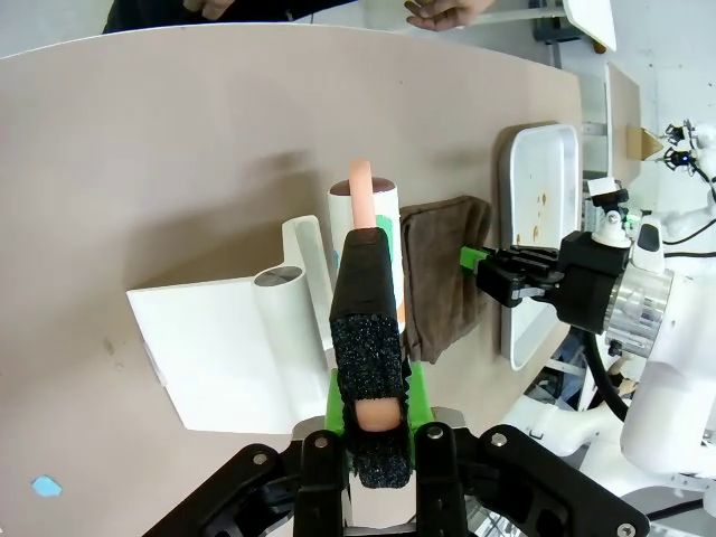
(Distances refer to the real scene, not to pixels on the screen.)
d(the spot at pixel (x=147, y=332), the spot at pixel (x=60, y=154)): 11.1 cm
the spot at pixel (x=326, y=188) depth from viewpoint: 28.9 cm
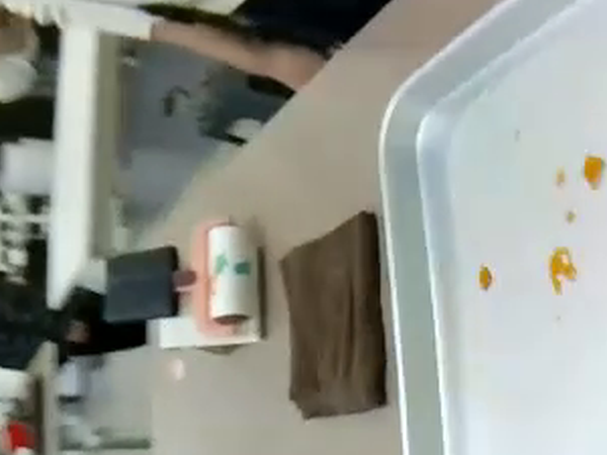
d(the spot at pixel (x=1, y=205), the spot at pixel (x=71, y=284)): 349.4 cm
the spot at pixel (x=215, y=322) depth from viewpoint: 77.9 cm
